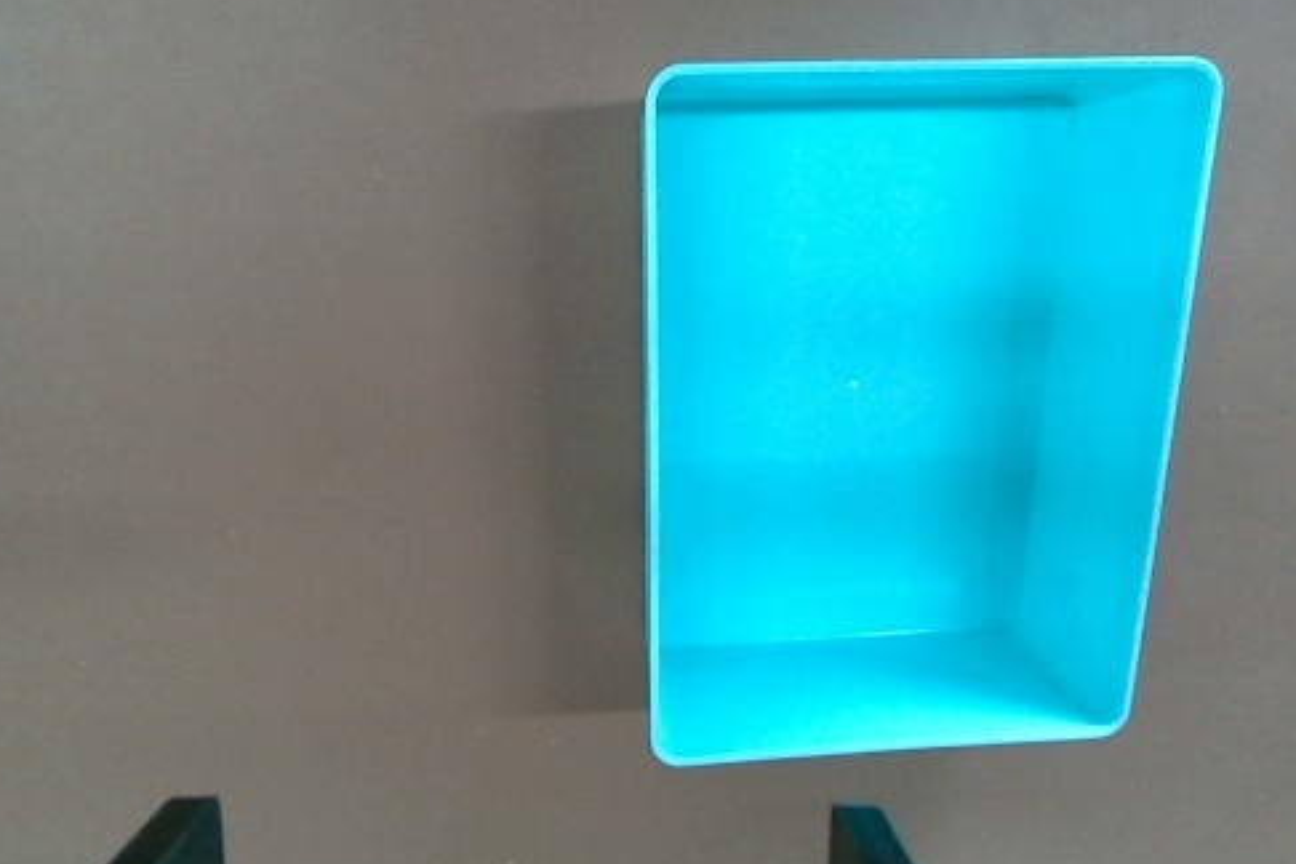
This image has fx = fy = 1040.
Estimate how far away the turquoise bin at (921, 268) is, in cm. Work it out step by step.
Actual span ≈ 25.2 cm
Edges: (649, 414), (1174, 407)
Span in pixels = sqrt((1174 - 649)^2 + (414 - 407)^2) = 525 px
Depth = focal length * actual span / span in pixels = 1040 * 25.2 / 525 = 49.9 cm
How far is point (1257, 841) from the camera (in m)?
0.666
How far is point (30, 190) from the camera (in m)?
0.497
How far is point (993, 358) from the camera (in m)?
0.559
